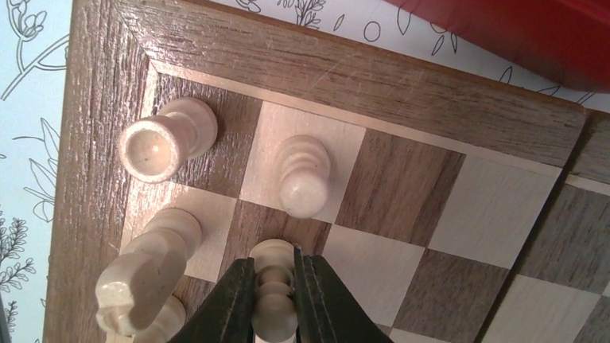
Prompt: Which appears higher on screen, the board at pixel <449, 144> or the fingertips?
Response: the board at pixel <449, 144>

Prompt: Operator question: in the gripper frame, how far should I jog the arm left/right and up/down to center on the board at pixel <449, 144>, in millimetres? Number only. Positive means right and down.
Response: 47, -33

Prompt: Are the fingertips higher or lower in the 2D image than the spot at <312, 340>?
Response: higher

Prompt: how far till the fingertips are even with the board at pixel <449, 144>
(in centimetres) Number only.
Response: 1.8

